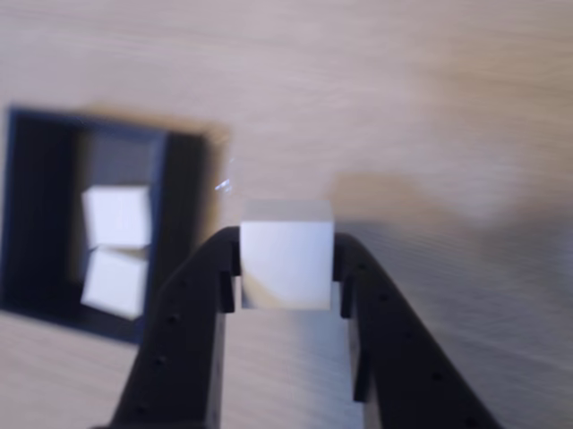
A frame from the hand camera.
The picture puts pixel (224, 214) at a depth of 200 millimetres.
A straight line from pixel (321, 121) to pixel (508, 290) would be 140 millimetres long.
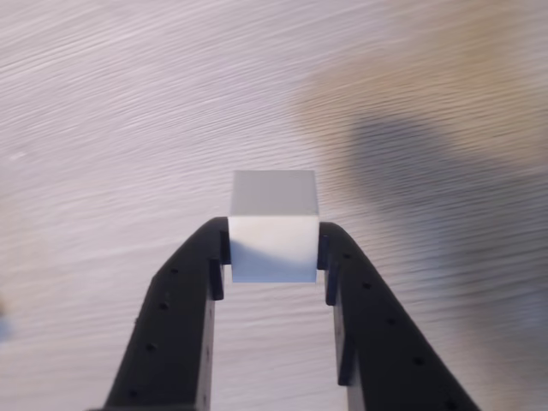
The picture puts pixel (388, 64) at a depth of 184 millimetres.
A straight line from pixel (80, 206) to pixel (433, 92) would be 248 millimetres long.
